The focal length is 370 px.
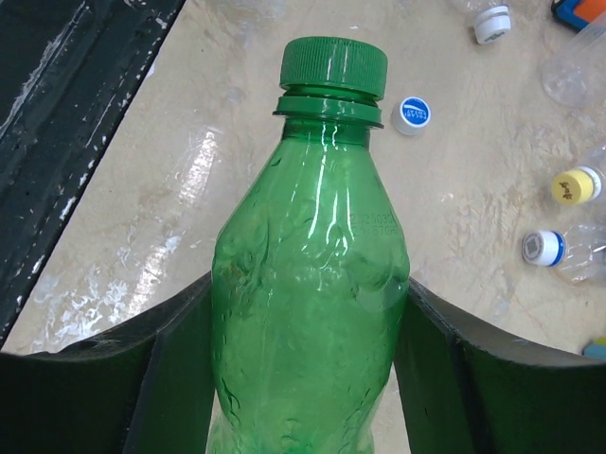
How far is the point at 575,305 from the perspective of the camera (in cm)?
33.2

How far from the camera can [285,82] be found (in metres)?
0.099

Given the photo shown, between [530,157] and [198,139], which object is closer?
[198,139]

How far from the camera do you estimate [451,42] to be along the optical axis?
361mm

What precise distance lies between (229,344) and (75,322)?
20.5cm

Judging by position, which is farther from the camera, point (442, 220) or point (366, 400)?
point (442, 220)

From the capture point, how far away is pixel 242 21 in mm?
321

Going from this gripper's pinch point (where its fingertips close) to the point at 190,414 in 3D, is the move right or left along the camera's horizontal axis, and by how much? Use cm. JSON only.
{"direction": "left", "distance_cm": 3.1}

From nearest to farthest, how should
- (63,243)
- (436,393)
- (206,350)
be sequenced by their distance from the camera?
(436,393)
(206,350)
(63,243)

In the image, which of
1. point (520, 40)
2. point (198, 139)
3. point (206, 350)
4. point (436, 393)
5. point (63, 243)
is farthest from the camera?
point (520, 40)

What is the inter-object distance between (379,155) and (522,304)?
180 mm

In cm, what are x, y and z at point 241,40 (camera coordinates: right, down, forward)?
(-5.9, -16.5, 31.7)

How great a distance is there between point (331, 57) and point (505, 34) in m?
0.378

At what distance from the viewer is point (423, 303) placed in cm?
10.4

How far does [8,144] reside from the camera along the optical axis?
26.0 cm

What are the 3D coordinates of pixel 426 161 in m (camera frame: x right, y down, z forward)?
(0.103, -0.064, 0.330)

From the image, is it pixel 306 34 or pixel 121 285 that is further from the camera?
pixel 306 34

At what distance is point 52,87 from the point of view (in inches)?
10.78

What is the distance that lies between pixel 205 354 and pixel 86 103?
0.829 ft

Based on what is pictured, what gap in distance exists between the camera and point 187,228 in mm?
279

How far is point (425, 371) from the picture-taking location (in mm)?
96

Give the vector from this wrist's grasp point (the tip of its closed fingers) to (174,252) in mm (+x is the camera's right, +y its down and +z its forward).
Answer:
(-99, -4, 125)

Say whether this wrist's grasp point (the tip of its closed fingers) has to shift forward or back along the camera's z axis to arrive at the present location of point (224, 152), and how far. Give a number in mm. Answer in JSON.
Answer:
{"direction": "forward", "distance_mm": 146}

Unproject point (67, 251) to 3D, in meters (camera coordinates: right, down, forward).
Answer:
(-0.171, 0.013, 0.260)

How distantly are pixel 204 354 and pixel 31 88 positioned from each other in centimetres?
27.3

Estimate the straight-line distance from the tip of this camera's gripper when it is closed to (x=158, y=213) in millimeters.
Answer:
173

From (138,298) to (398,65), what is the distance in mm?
297
